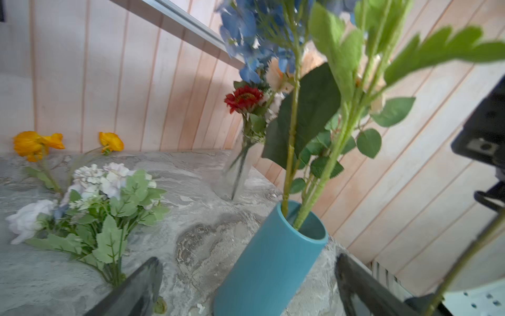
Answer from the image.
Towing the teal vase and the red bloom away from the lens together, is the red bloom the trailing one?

No

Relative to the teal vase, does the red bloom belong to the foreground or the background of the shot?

The background

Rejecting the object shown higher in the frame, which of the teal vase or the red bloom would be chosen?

The teal vase

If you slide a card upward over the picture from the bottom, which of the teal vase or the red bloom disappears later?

The red bloom

